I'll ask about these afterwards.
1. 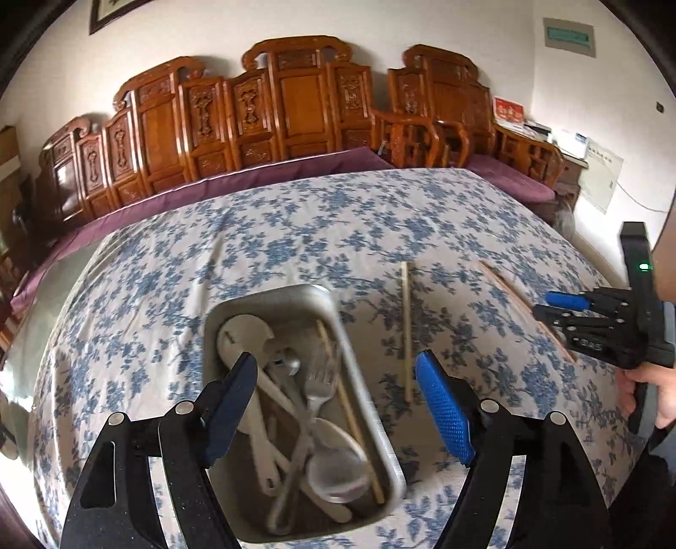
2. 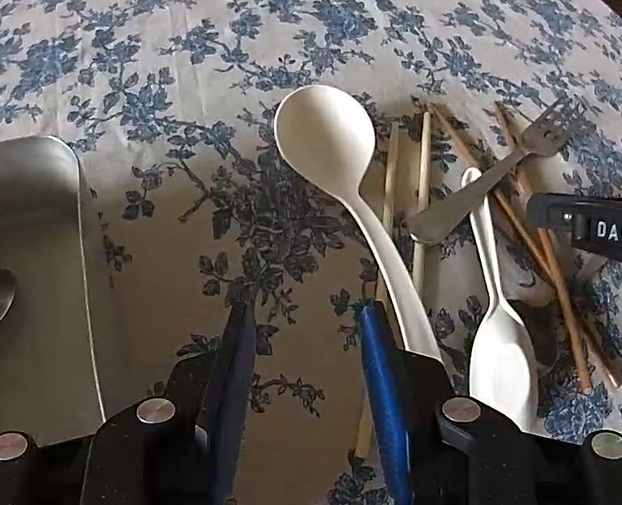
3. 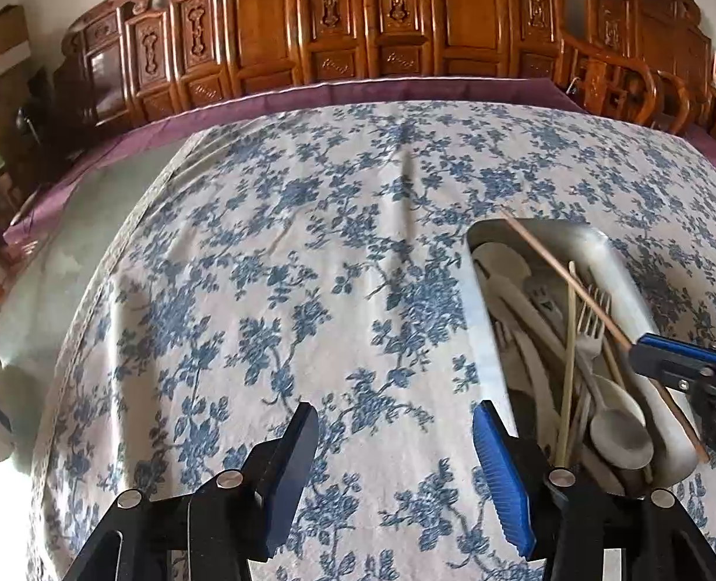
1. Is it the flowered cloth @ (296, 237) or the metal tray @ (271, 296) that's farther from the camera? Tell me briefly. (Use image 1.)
It's the flowered cloth.
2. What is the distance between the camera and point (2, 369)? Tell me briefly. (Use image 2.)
I'd estimate 18.9 centimetres.
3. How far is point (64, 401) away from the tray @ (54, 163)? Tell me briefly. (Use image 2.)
My estimate is 10.7 centimetres.
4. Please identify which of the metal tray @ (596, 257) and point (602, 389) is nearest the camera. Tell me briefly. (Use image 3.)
It looks like point (602, 389) is nearer.
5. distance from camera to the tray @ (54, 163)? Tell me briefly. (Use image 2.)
Looks like 20.2 centimetres.
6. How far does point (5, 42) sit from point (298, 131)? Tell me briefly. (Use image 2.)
26.2 centimetres or so.
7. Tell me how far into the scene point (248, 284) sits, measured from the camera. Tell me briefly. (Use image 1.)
Its depth is about 33.1 centimetres.
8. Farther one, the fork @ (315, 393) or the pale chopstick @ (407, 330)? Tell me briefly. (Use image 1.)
The pale chopstick is more distant.
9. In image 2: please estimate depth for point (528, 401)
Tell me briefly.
19.2 centimetres.
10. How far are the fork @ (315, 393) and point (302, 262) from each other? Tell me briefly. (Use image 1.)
Straight line: 19.4 centimetres.
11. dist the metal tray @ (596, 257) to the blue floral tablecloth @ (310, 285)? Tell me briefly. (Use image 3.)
The distance is about 24.1 centimetres.
